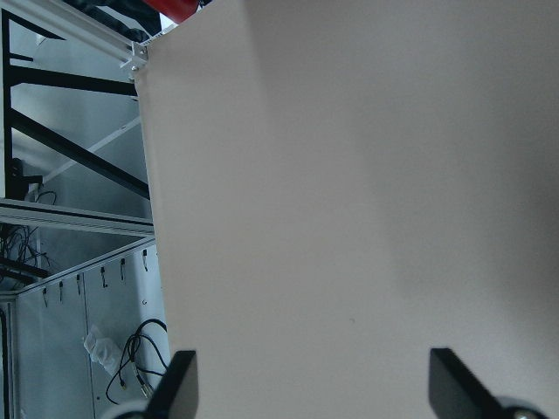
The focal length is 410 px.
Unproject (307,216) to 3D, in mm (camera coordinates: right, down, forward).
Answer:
(31, 5, 446)

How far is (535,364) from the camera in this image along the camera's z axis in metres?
0.32

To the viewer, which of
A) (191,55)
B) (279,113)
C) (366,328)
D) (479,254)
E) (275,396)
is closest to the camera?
(479,254)

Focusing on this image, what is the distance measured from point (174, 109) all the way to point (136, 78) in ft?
0.30

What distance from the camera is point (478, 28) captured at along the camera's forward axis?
387 millimetres

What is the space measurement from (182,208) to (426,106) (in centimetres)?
32.3

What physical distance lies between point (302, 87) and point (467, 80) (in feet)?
0.58

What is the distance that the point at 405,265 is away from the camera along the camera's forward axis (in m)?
0.38

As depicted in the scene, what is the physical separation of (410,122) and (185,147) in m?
0.30

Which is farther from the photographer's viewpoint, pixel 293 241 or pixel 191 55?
pixel 191 55

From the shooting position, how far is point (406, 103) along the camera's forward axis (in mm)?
411

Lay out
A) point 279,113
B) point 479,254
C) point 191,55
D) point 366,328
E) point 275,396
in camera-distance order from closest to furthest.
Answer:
point 479,254
point 366,328
point 275,396
point 279,113
point 191,55

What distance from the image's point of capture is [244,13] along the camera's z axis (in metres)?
0.53

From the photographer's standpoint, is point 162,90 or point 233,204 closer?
point 233,204

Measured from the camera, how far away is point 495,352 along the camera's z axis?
0.34 metres

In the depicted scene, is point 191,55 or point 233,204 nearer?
point 233,204

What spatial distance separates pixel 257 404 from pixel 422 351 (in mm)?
189

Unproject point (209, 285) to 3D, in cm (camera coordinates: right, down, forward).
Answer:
(-8.6, 9.1, 49.7)

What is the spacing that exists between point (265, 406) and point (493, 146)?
1.128 feet

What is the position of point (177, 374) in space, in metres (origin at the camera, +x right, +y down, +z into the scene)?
(-0.031, 0.050, 0.124)

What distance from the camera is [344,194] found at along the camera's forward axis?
42.8 cm

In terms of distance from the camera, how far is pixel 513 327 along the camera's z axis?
332 mm

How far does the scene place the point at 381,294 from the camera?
0.39 m
